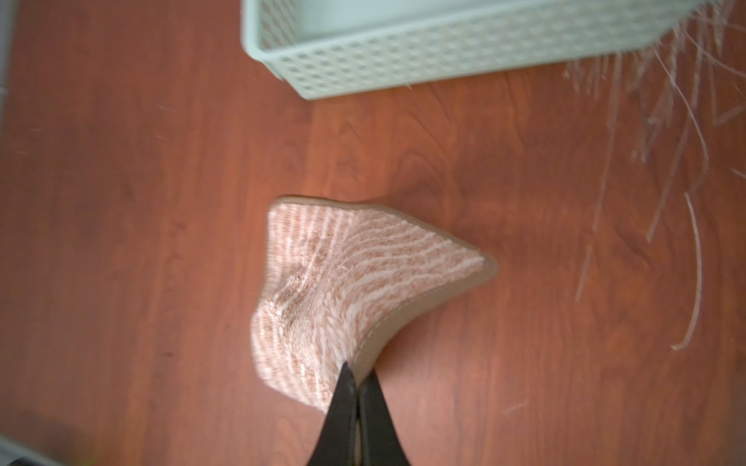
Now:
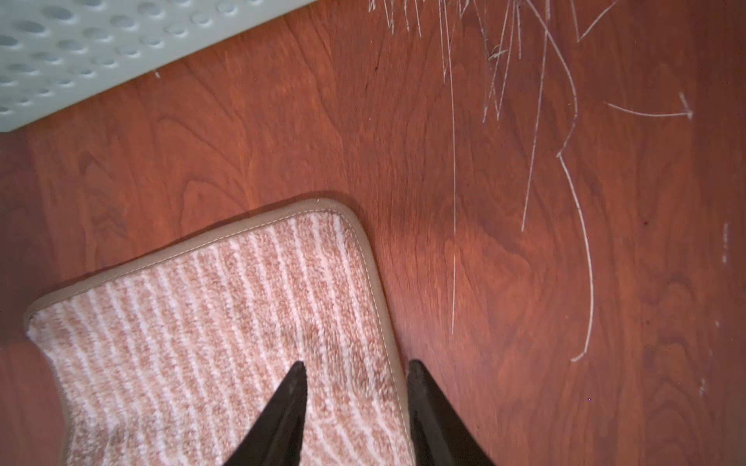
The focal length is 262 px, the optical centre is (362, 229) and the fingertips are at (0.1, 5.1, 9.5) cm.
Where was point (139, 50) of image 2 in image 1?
[403, 74]
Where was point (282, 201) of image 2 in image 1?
[470, 180]
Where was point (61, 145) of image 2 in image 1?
[332, 114]
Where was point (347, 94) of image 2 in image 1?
[535, 123]
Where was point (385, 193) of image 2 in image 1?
[547, 191]
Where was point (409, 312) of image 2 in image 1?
[546, 277]
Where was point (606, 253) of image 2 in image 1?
[714, 273]
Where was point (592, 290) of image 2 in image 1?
[698, 298]
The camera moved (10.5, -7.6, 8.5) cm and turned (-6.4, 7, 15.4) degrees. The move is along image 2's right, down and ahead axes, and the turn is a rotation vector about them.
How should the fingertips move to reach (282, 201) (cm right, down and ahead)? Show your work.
Match in image 1: (470, 180)
Lens distortion: small
Without the rotation = (470, 180) rotated by (6.4, -7, -15.4) degrees = (417, 129)
Parallax in x = 417 - 282 = 135 px
Pixels from centre = 417 - 362 = 55 px
Depth = (focal length * move right - pixels from centre * move ahead) / parallax = (262 * 10.5 - 55 * 8.5) / 135 = (2751 - 467.5) / 135 = 2283.5 / 135 = 16.9 cm
Right of the camera = (x - centre x) * depth / focal length = (282 - 362) * 16.9 / 262 = -5.2 cm
Down from the camera = (y - centre y) * depth / focal length = (201 - 229) * 16.9 / 262 = -1.8 cm
Offset = (right, down, depth) - fingertips = (-5.2, -1.8, 16.9) - (0.1, 5.1, 9.5) = (-5.3, -6.9, 7.4) cm
If I closed now, would that point be between the fingertips? no
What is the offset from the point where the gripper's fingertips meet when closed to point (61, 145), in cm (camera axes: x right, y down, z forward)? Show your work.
Match in image 1: (332, 114)
Lens distortion: small
Without the rotation = (332, 114) rotated by (6.4, -7, -15.4) degrees = (260, 91)
Parallax in x = 260 - 61 = 199 px
Pixels from centre = 260 - 362 = -102 px
Depth = (focal length * move right - pixels from centre * move ahead) / parallax = (262 * 10.5 - (-102) * 8.5) / 199 = (2751 - (-867)) / 199 = 3618 / 199 = 18.2 cm
Right of the camera ~ -21.1 cm
Down from the camera ~ -5.5 cm
Offset = (right, down, depth) - fingertips = (-21.1, -5.5, 18.2) - (0.1, 5.1, 9.5) = (-21.2, -10.6, 8.7) cm
If I closed now, would that point be between the fingertips? no
